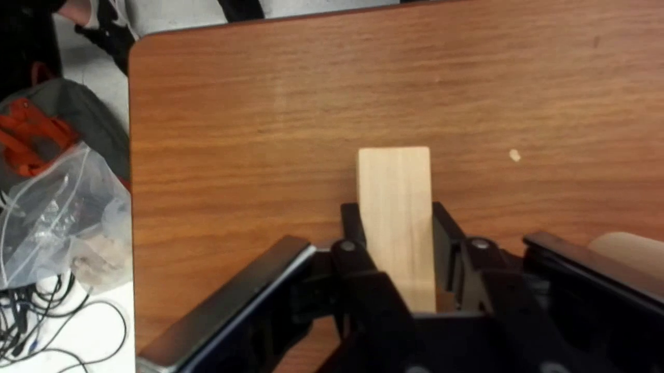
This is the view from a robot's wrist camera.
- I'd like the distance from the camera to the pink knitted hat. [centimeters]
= no pink knitted hat visible
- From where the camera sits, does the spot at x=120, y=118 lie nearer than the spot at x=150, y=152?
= nope
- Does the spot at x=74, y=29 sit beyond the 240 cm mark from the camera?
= nope
